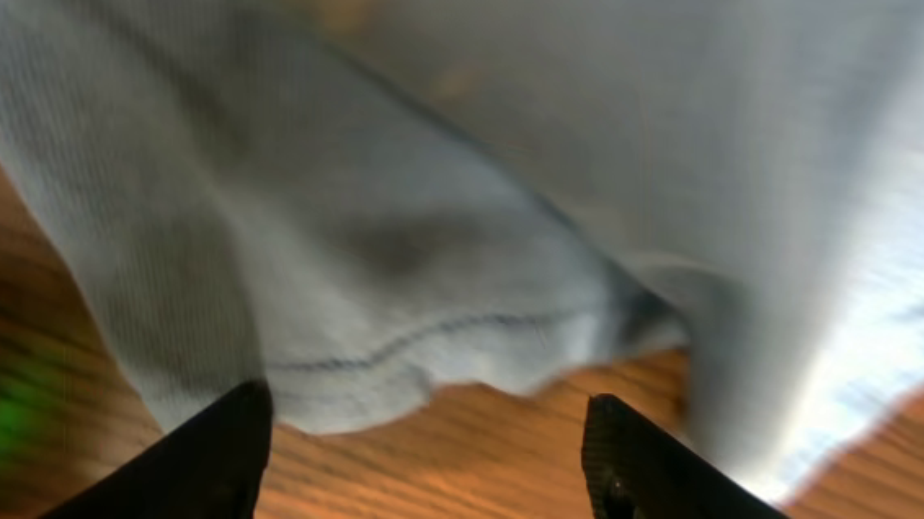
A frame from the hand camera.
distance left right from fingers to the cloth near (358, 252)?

left 1.0cm

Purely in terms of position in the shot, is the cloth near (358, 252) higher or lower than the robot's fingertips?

higher

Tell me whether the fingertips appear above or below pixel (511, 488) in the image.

above

